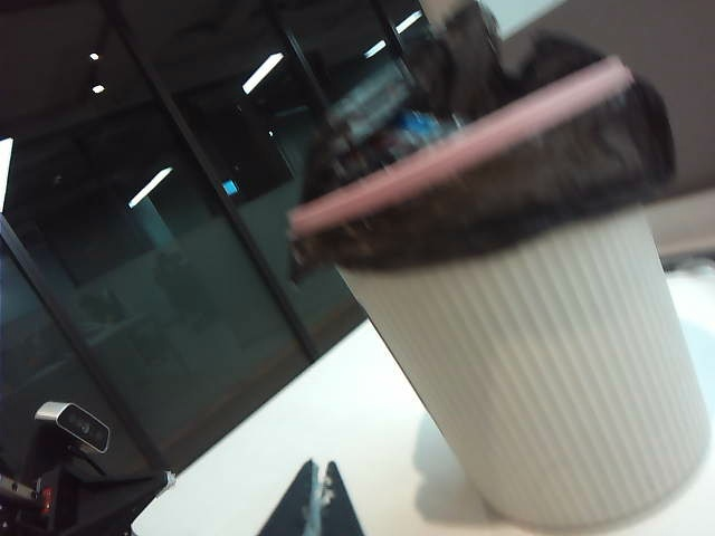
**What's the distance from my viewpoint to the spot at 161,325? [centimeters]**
About 291.8cm.

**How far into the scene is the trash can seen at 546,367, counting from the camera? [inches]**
About 11.5in.

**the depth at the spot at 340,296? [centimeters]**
About 349.7cm.

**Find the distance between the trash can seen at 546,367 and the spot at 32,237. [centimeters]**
About 303.5cm.

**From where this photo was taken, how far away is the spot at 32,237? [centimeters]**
About 269.0cm.

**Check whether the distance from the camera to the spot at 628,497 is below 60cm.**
Yes.

